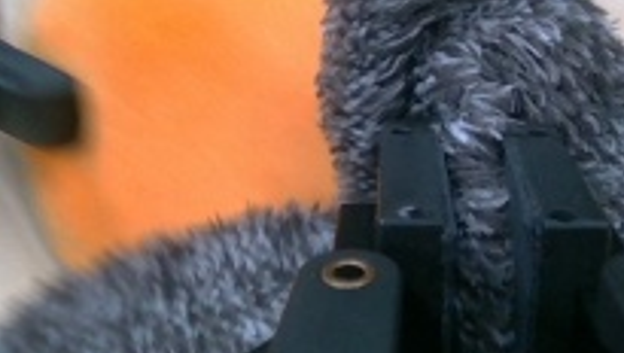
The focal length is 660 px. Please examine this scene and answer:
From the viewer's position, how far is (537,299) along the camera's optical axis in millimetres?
70

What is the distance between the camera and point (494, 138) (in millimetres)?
88

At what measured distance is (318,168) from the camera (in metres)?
0.112

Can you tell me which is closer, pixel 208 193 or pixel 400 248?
pixel 400 248

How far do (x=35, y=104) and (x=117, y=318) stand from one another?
5.7 cm

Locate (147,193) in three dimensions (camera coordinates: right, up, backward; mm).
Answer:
(-27, -3, -118)

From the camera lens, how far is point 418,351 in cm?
7.4

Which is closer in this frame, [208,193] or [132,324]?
[132,324]

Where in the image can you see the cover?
(485, 41)

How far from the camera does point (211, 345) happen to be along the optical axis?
87mm

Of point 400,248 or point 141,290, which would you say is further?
point 141,290

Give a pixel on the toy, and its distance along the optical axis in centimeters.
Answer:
(187, 59), 11.4 centimeters

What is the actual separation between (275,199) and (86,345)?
0.035 metres

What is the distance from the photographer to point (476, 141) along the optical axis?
8.8cm

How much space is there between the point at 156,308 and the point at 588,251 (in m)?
0.055

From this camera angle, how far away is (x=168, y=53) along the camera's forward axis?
116mm

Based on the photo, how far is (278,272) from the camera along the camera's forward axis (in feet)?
0.296

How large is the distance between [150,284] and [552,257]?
5.3 cm

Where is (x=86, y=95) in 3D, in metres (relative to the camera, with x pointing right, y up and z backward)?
(-0.040, 0.015, -0.125)
